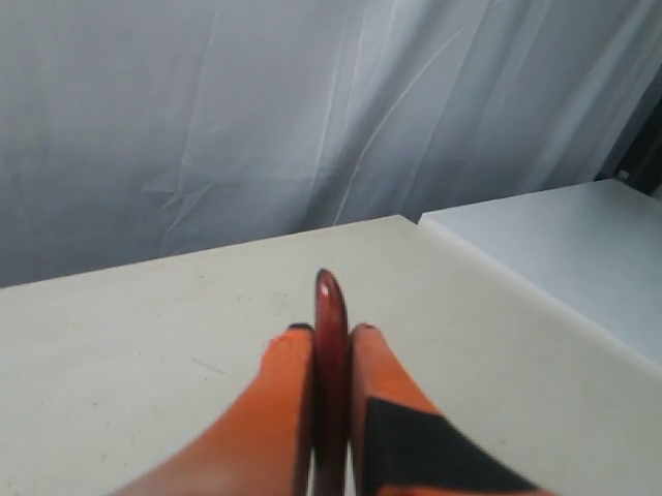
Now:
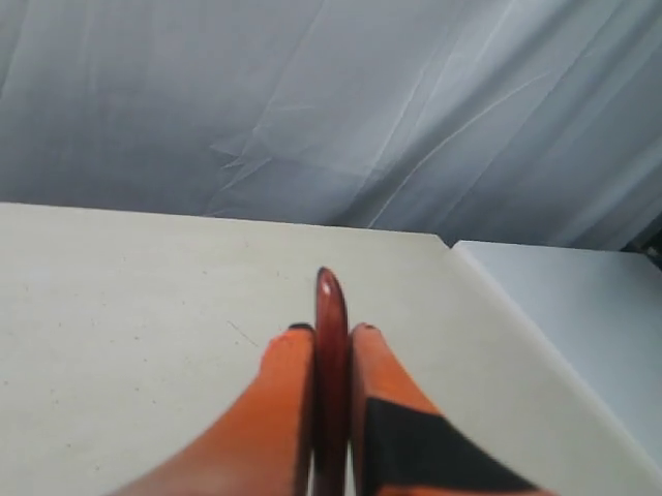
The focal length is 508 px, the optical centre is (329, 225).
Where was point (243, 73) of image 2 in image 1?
[152, 108]
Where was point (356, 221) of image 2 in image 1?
[320, 222]
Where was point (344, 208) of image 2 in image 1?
[303, 212]
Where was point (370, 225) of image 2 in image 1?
[336, 222]
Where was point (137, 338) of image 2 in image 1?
[93, 403]
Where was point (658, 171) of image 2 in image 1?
[602, 95]
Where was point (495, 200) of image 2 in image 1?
[452, 166]
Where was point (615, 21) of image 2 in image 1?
out of view
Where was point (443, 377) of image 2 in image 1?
[434, 352]
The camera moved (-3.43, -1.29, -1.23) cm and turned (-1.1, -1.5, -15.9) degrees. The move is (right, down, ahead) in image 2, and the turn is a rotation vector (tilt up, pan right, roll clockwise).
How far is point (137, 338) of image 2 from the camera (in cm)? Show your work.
In image 1: (93, 403)
Lens distortion: small
Corrected for the turn = (93, 403) rotated by (1.1, 1.5, 15.9) degrees = (73, 322)
Shift in x = 73 - 137 = -64 px
Pixels from centre = 73 - 329 = -256 px
Depth = (focal length * move right - pixels from centre * move ahead) / shift = (508 * (-3.43) - (-256) * (-1.23)) / (-64) = (-1742.44 - 314.88) / (-64) = -2057.32 / (-64) = 32.1 cm
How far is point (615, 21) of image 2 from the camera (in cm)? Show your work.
In image 1: out of view, so can't triangulate
Estimated depth: about 78.6 cm
